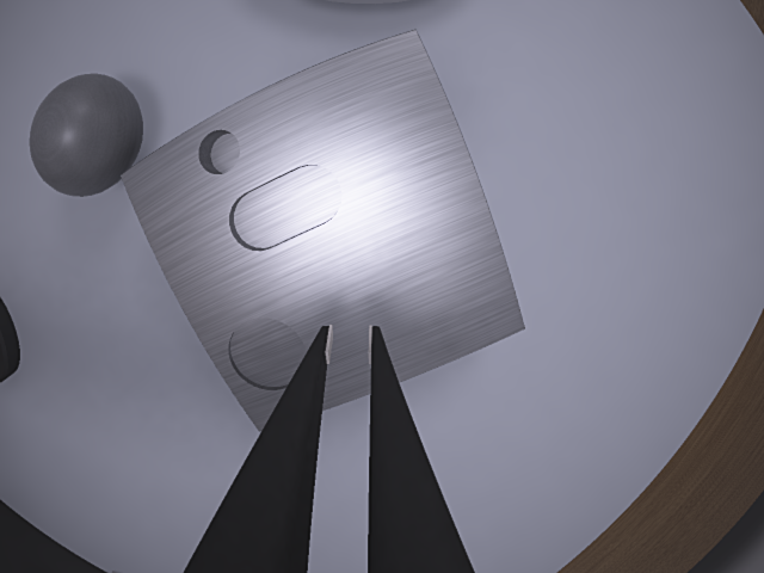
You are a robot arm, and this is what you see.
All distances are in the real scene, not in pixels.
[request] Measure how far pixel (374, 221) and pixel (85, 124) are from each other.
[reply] 14cm
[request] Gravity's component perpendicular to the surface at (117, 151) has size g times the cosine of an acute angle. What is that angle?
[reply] 76 degrees
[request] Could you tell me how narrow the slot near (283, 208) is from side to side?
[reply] 3cm
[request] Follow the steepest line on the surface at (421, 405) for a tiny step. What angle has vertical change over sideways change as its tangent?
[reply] 0 degrees
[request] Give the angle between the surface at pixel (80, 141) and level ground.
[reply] 37 degrees
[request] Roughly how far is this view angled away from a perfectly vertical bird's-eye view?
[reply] 17 degrees
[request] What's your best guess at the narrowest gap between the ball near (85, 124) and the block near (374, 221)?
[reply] 1cm
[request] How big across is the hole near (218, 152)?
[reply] 2cm
